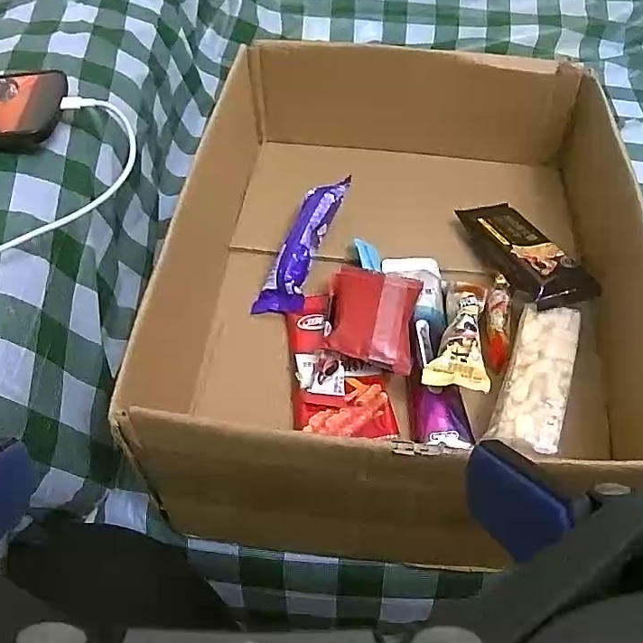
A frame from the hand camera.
To pick up the red packet at column 374, row 303, how wide is it across?
A. 0.02 m B. 0.05 m
Answer: B.
Pick the nearer of the cardboard box and the red packet at column 374, row 303.
A. the cardboard box B. the red packet
Answer: B.
Depth estimate for the phone, please.
A. 0.41 m B. 0.08 m C. 0.14 m D. 0.24 m
Answer: A.
